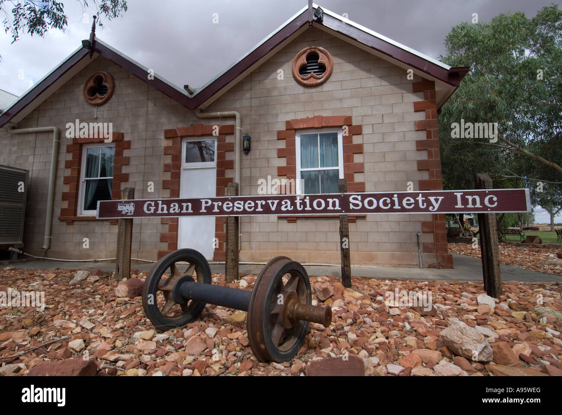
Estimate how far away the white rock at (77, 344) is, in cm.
271.1
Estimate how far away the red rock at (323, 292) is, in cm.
376.3
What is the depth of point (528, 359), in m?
2.320
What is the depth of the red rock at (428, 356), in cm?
237.5
